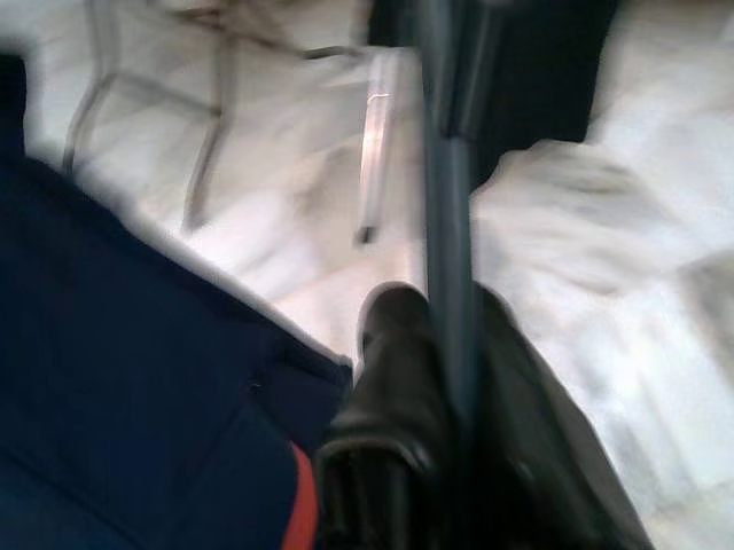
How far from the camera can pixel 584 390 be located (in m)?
0.756

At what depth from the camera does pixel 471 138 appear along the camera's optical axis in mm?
69

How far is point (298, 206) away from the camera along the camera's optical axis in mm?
992

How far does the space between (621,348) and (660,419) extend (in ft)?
0.397

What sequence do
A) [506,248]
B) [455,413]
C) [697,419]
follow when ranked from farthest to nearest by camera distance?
[506,248]
[697,419]
[455,413]

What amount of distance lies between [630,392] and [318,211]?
660mm

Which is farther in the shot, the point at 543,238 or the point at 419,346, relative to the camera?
the point at 543,238

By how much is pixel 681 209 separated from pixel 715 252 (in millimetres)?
103

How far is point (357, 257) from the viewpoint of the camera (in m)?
0.912

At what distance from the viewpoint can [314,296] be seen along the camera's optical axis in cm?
87.7

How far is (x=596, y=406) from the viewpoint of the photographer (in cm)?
74.1

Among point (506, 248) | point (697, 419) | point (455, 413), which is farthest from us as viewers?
point (506, 248)

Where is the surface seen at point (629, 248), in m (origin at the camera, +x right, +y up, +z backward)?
(0.489, 0.041, -0.869)

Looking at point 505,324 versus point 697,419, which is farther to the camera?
point 697,419

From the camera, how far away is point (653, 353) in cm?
77.4

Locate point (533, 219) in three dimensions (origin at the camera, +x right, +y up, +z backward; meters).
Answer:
(0.327, 0.099, -0.917)

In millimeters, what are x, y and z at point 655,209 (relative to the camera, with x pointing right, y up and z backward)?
(561, 118, -904)

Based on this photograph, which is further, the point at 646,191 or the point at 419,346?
the point at 646,191

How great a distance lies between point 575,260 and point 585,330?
0.451 ft

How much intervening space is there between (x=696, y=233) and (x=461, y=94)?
1.007 metres

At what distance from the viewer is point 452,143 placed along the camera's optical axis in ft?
0.228

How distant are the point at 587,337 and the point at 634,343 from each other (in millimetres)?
76

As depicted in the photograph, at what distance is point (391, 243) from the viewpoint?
920 mm
